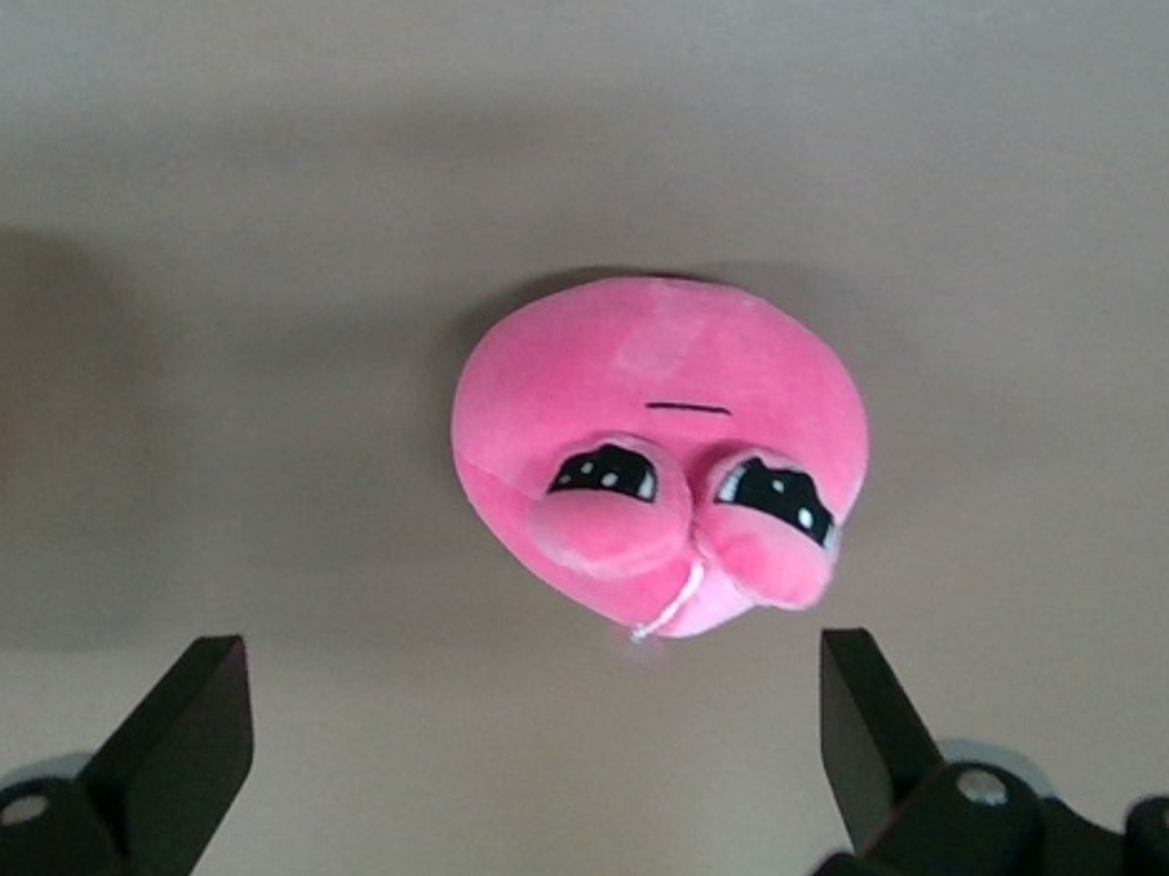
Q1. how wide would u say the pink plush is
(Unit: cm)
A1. About 18.4 cm.

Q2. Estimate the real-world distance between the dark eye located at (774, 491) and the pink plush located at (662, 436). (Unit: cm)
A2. About 5.3 cm.

